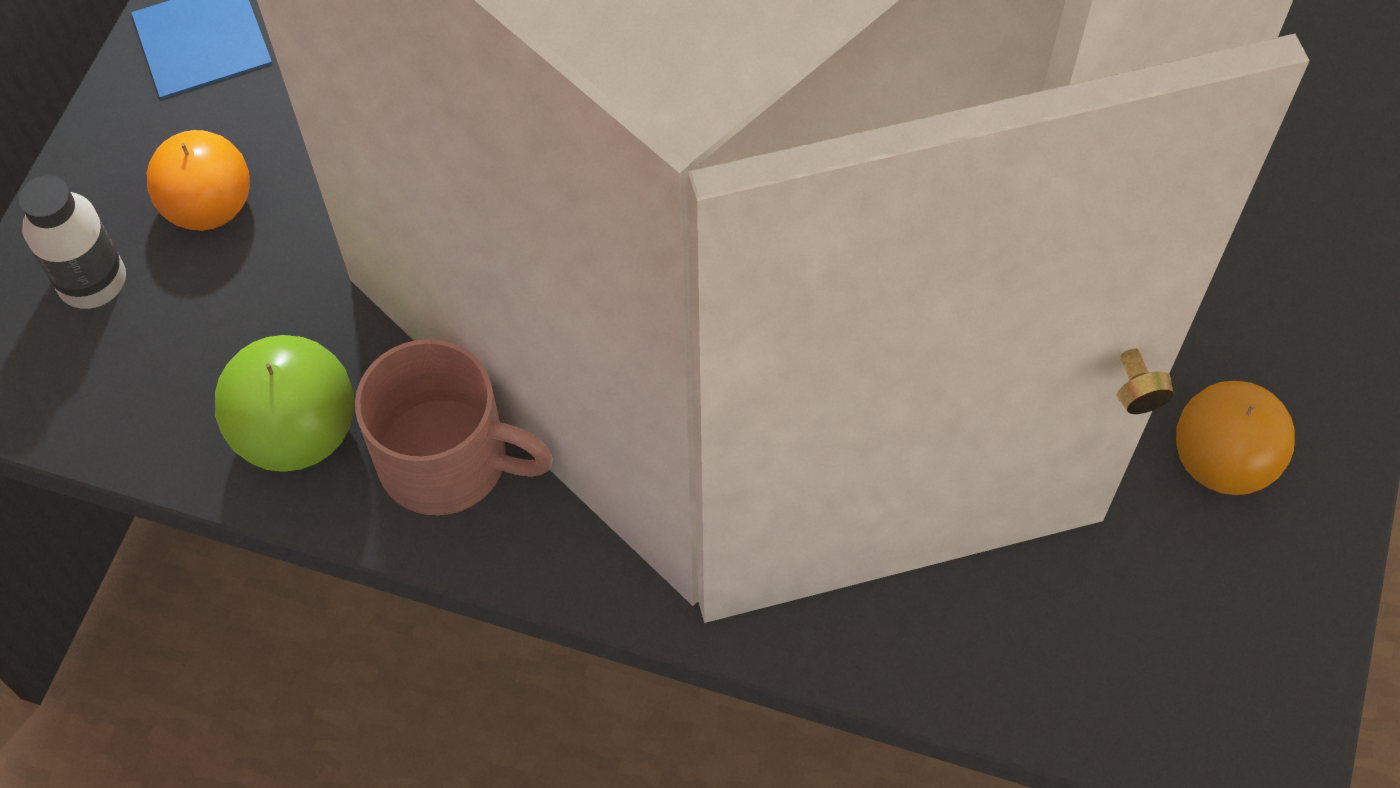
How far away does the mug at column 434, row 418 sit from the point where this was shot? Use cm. 117.0 cm
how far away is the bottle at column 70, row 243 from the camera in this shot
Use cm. 115.3 cm
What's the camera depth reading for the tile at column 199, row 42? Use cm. 131.0 cm
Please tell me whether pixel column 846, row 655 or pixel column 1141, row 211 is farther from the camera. pixel column 846, row 655
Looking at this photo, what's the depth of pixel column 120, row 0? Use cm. 152.8 cm
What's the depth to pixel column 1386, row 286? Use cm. 121.3 cm
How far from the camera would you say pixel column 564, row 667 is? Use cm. 174.6 cm
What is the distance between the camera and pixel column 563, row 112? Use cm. 76.2 cm
